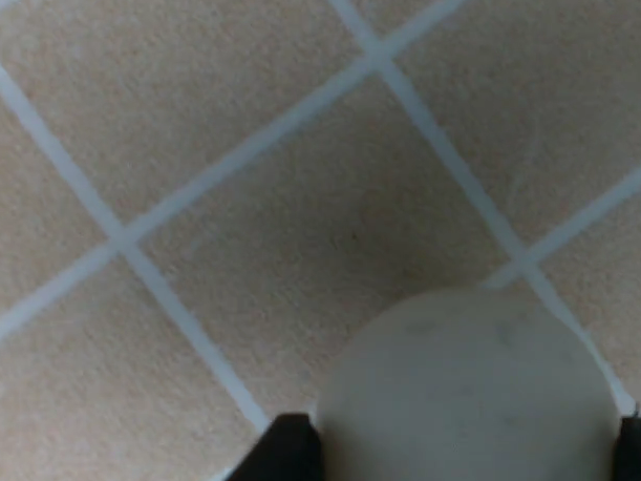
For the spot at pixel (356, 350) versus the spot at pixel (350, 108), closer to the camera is the spot at pixel (356, 350).
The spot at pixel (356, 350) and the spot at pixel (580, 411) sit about 28 millimeters from each other.
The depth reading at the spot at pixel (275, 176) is 148 millimeters.
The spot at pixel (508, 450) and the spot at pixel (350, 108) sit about 62 millimeters from each other.
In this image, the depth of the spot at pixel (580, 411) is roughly 110 millimeters.
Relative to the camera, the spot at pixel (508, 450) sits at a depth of 106 millimeters.
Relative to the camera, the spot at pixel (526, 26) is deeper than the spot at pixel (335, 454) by 30 millimeters.
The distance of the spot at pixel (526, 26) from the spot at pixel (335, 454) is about 72 millimeters.
